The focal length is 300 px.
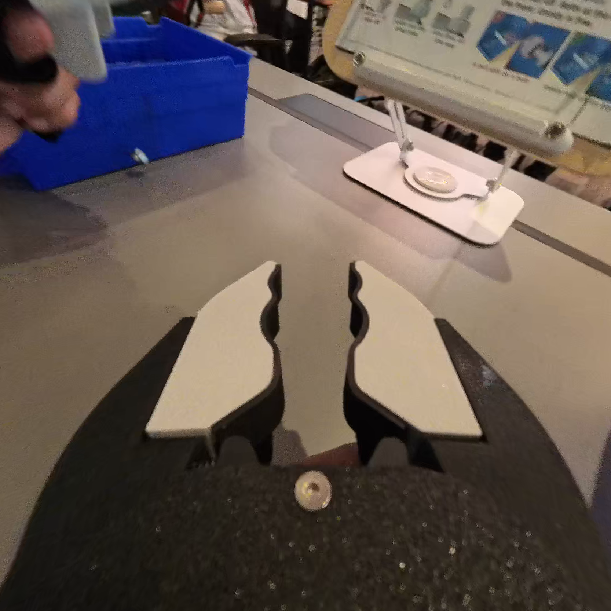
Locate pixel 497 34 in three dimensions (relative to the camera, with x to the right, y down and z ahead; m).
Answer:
(0.164, -0.232, 0.229)

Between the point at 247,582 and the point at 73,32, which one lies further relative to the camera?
the point at 73,32

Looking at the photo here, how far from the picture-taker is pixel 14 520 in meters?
0.16

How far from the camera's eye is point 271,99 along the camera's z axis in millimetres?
546

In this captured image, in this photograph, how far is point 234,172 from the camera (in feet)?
1.22

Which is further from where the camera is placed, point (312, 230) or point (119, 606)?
point (312, 230)

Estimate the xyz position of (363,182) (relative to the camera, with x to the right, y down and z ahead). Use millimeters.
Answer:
(79, -168, 382)

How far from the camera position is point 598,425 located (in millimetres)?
212

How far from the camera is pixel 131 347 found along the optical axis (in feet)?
0.71

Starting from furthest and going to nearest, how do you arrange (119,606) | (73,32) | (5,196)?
(5,196) > (73,32) > (119,606)

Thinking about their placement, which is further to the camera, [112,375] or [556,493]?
[112,375]

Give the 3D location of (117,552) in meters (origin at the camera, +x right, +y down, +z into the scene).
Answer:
(-0.027, 0.035, 0.046)

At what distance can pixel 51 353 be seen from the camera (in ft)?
0.68

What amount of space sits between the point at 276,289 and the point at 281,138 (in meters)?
0.41

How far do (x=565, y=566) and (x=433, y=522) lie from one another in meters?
0.02

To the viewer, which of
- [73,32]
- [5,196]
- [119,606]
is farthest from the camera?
[5,196]

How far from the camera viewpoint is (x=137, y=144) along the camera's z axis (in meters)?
0.34

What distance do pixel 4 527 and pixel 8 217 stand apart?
26.3 centimetres

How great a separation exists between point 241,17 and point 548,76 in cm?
138.7

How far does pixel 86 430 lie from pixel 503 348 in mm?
278

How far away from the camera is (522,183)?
44.1cm

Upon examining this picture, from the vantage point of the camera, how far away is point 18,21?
14.0 cm

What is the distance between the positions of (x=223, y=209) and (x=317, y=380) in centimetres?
21.8
